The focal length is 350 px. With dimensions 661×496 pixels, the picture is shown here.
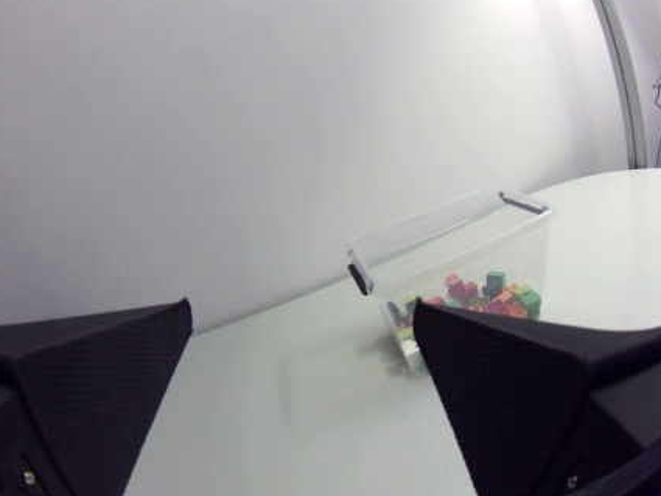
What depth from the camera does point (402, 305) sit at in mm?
425

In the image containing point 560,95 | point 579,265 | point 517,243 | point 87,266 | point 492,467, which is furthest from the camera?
point 560,95

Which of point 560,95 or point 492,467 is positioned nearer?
point 492,467

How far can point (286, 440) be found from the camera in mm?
433

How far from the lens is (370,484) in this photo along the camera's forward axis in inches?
13.13

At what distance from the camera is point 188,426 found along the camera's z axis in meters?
0.498

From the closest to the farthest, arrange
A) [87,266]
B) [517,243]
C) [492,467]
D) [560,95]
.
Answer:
[492,467], [517,243], [87,266], [560,95]

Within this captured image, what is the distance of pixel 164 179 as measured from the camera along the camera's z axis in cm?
69.7

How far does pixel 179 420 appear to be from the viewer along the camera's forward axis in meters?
0.517

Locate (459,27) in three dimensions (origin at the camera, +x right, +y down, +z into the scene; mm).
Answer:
(356, -570, 754)

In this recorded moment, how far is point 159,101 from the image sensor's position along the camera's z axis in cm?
64.6

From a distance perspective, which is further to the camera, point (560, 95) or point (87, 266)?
point (560, 95)

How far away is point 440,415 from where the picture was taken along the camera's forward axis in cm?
39.5

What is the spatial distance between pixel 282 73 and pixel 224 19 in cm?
18.5

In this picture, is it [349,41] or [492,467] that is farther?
[349,41]

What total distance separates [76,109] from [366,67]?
2.227ft

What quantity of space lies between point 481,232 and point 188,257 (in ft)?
2.019

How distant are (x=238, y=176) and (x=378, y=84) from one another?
38.6cm

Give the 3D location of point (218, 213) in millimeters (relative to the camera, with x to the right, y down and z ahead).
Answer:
(-247, -74, 748)

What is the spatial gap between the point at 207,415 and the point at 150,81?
677 millimetres

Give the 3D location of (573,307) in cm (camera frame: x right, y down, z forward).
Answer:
(38.7, 10.1, 46.0)

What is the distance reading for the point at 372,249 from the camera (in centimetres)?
56.0

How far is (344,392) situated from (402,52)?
74.0cm
